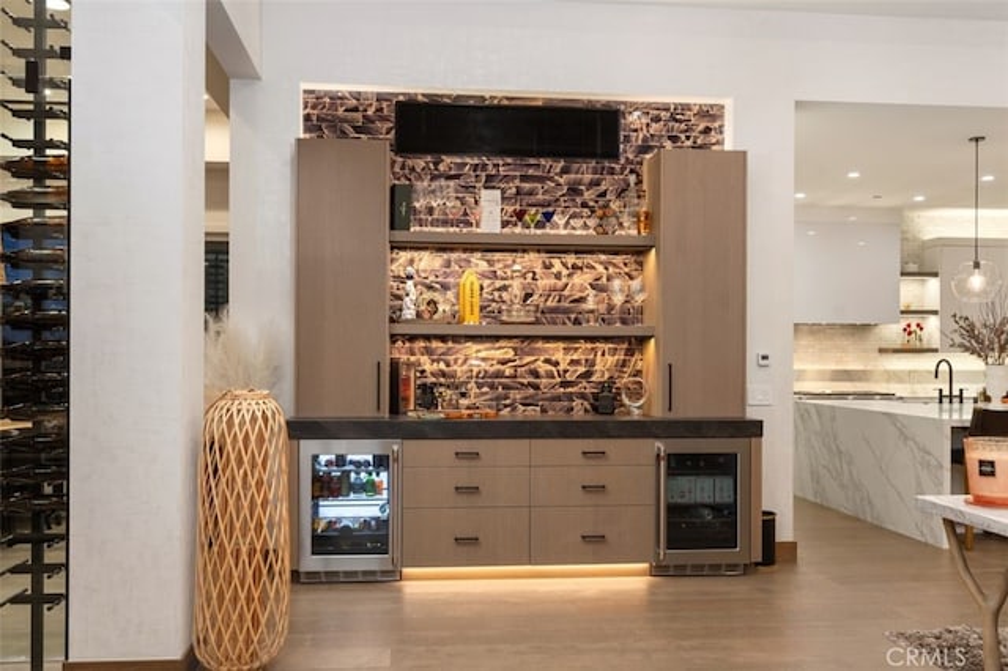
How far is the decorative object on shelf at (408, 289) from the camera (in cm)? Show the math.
Edges: (412, 264), (407, 320)
Actual size ≈ 33.8 cm
Apparent size = √((412 − 407)² + (320 − 264)²) = 56 px
Focal length ≈ 890 px
Depth = focal length × actual size ÷ apparent size = 890 × 33.8 ÷ 56 = 537.2 cm
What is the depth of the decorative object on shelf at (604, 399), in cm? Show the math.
Edges: (608, 378), (607, 415)
Actual size ≈ 22.6 cm
Apparent size = √((608 − 607)² + (415 − 378)²) = 37 px
Depth = focal length × actual size ÷ apparent size = 890 × 22.6 ÷ 37 = 543.6 cm
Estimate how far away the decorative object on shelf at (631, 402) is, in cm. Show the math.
Edges: (633, 377), (633, 415)
Actual size ≈ 23.8 cm
Apparent size = 415 − 377 = 38 px
Depth = focal length × actual size ÷ apparent size = 890 × 23.8 ÷ 38 = 557.4 cm
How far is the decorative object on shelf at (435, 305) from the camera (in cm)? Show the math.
Edges: (417, 307), (455, 307)
Actual size ≈ 23.7 cm
Apparent size = 455 − 417 = 38 px
Depth = focal length × actual size ÷ apparent size = 890 × 23.7 ÷ 38 = 555.1 cm
